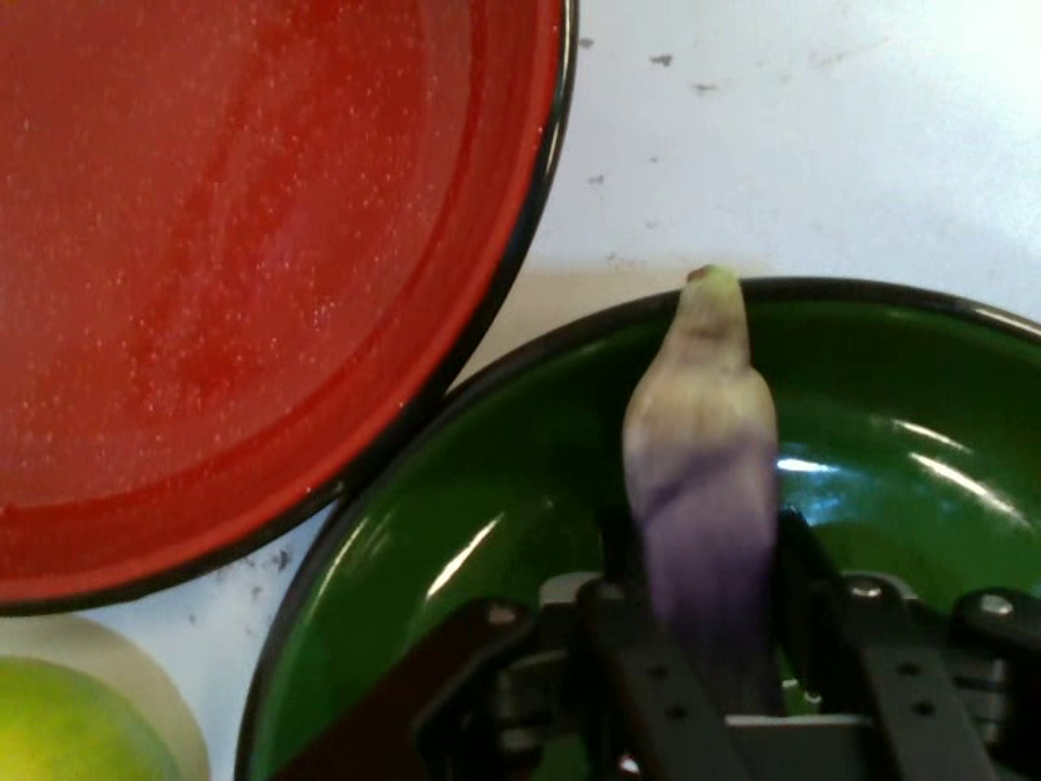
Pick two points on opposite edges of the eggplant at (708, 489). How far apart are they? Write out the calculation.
True size ≈ 2.4 cm
Edge pixels: (627, 491), (777, 489)
Size in the image = √((777 - 627)² + (491 - 489)²) = 150 px
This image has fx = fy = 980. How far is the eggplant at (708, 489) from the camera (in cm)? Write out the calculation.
Distance from the camera = focal length × true size / size in the image = 980 × 2.4 / 150 = 15.7 cm
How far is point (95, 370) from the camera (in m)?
0.232
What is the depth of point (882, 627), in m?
0.121
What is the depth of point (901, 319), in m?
0.191
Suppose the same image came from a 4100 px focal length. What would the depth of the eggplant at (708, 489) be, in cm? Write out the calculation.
Distance from the camera = focal length × true size / size in the image = 4100 × 2.4 / 150 = 65.6 cm
